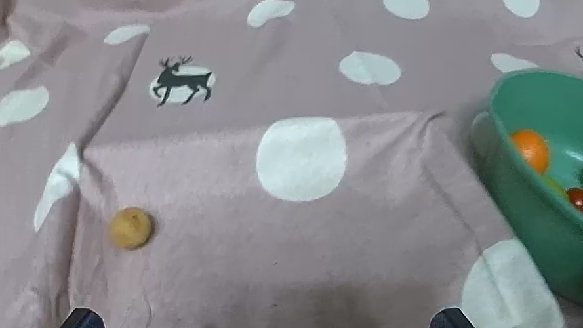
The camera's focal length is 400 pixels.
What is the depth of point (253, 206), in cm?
28.1
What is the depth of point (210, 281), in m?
0.238
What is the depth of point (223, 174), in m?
0.289
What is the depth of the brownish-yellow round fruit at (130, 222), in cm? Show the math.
Actual span: about 2.6 cm
Edge pixels: (130, 207), (130, 248)
Span in pixels = 248 - 207 = 41 px
Depth = focal length * actual span / span in pixels = 400 * 2.6 / 41 = 25.4 cm
